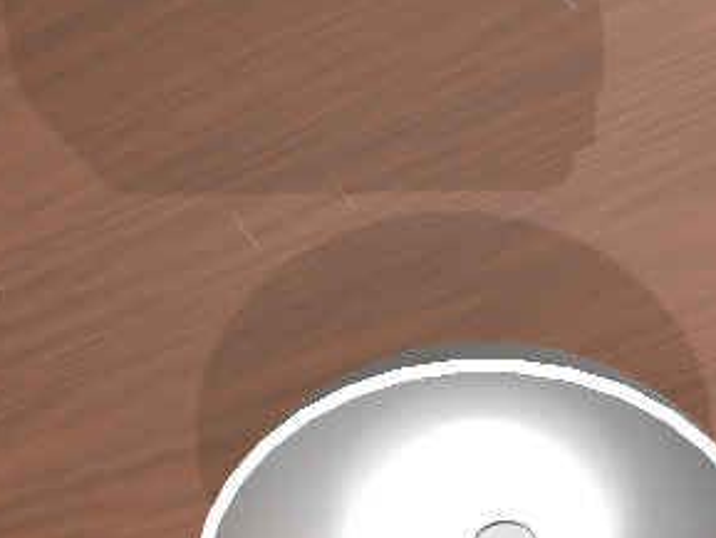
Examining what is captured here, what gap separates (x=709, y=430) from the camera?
256mm

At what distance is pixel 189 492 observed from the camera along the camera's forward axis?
285 millimetres

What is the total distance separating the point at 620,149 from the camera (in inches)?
9.06

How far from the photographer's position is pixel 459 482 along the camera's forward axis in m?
0.265

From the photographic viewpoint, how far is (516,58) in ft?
0.740

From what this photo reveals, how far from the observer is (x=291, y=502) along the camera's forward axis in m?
0.256

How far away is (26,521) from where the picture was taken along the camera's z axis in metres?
0.296

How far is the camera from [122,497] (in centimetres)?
28.8
